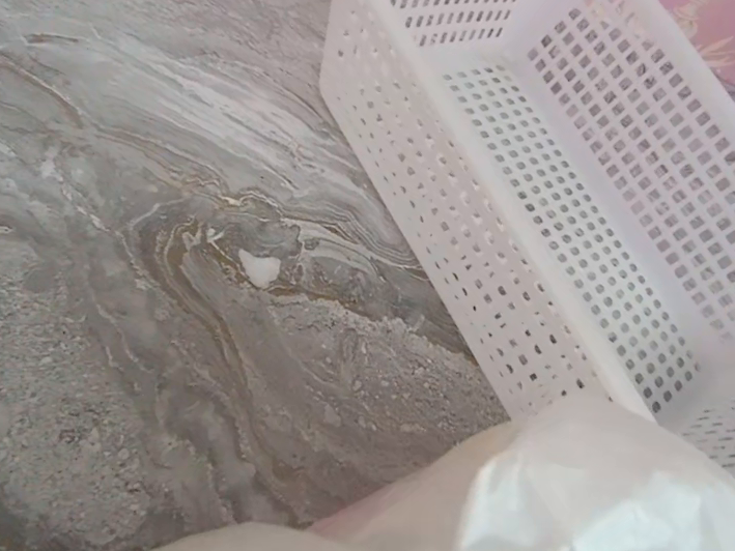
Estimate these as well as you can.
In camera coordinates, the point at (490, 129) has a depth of 47.8 cm.
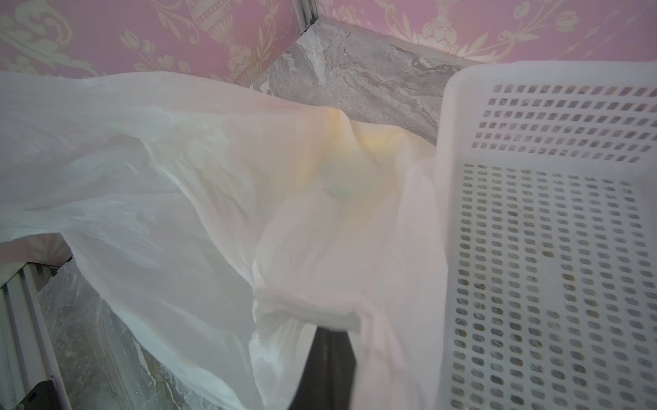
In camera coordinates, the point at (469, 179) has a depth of 30.4 cm.
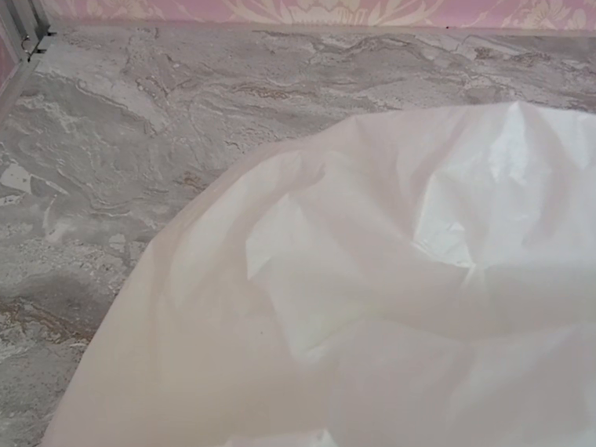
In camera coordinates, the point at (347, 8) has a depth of 56.2 cm.
